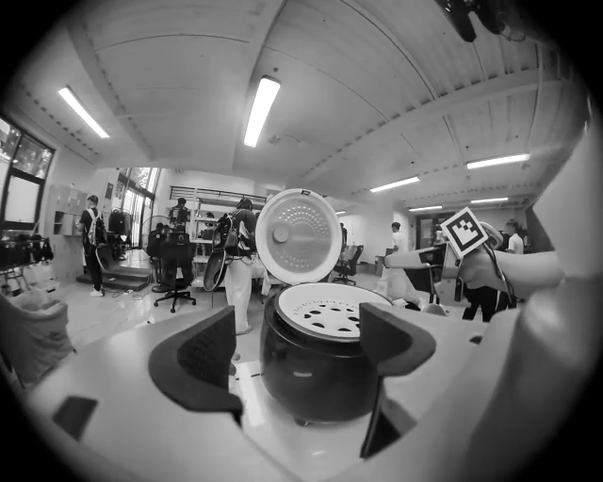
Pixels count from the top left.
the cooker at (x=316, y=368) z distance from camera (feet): 0.5
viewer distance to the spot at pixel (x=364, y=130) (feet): 6.0
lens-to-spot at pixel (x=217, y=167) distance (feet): 9.2
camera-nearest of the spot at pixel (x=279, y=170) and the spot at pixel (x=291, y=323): spot at pixel (x=291, y=323)
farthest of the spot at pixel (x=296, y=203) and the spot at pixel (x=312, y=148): spot at pixel (x=312, y=148)
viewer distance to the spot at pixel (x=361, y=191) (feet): 14.7
